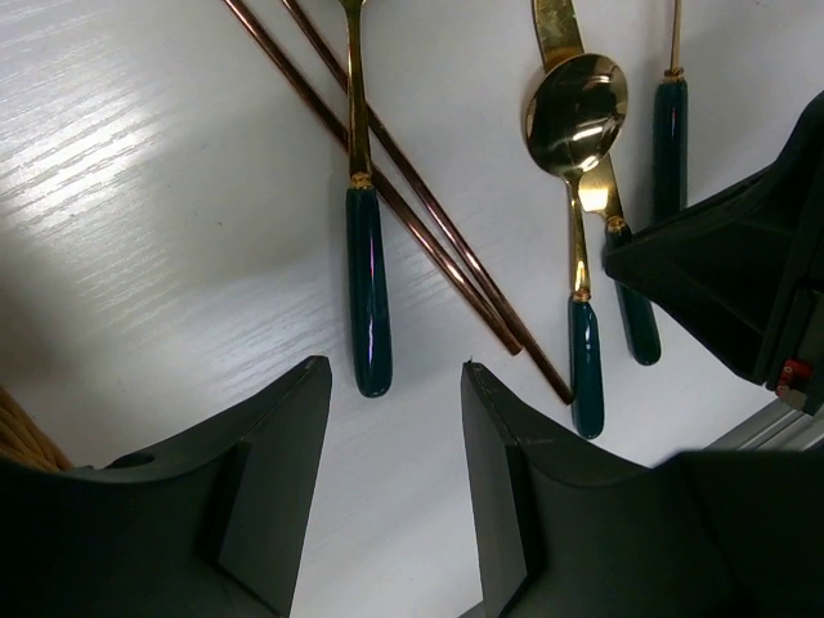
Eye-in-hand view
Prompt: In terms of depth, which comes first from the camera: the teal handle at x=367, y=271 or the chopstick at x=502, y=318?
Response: That would be the teal handle.

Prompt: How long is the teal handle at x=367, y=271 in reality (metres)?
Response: around 0.081 m

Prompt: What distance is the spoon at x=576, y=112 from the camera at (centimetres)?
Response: 18.3 cm, roughly.

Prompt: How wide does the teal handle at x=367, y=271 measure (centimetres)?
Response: Close to 1.4 cm.

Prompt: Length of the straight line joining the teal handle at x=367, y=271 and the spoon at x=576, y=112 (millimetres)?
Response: Roughly 95 mm in a straight line.

